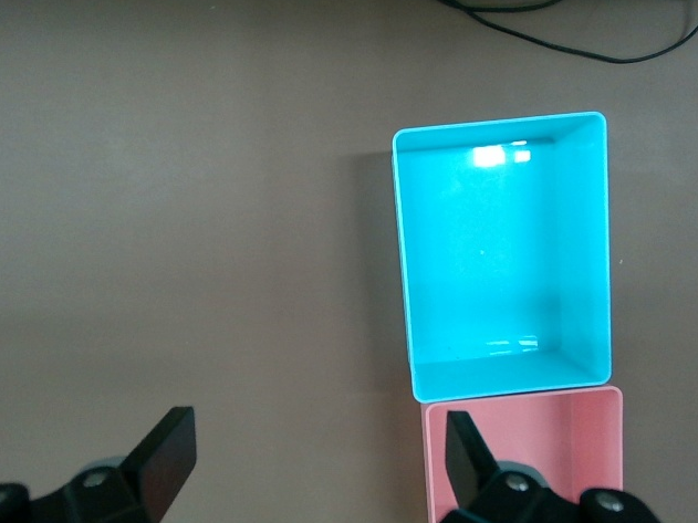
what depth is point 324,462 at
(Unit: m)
0.622 m
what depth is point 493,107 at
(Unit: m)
0.576 m
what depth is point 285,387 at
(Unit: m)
0.611 m
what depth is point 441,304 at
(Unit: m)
0.601 m
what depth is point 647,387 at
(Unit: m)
0.615 m
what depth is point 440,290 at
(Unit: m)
0.599 m
